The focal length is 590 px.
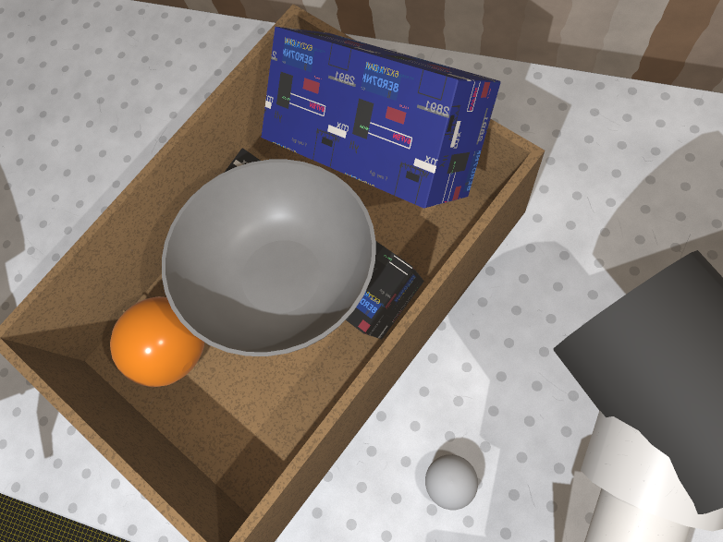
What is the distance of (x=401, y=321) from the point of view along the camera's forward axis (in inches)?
16.90

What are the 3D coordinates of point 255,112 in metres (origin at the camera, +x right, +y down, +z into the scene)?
(-0.101, -0.151, 0.566)

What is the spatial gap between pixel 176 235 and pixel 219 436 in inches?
7.68

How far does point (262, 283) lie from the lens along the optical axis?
19.14 inches

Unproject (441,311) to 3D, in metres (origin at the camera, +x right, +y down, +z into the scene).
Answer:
(0.069, 0.035, 0.509)

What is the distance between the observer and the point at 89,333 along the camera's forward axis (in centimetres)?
55.8

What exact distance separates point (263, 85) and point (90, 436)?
333mm

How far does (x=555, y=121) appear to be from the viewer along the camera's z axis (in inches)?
23.34

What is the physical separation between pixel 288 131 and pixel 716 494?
14.81 inches

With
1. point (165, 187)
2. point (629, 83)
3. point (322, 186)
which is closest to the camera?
point (322, 186)

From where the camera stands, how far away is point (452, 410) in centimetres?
52.2

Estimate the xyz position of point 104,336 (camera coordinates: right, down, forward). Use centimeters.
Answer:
(-25.1, 6.4, 58.0)

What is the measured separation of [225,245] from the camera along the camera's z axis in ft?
1.617

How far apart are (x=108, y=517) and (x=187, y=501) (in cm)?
14.4

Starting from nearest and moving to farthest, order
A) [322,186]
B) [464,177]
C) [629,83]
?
1. [464,177]
2. [322,186]
3. [629,83]

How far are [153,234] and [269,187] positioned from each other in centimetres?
13.4

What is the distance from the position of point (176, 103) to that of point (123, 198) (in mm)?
211

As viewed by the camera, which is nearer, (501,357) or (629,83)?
(501,357)

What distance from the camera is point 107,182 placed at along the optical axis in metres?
0.642

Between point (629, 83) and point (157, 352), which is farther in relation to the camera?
point (629, 83)

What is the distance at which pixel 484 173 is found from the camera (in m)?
0.537

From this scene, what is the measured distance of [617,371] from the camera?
0.316 metres
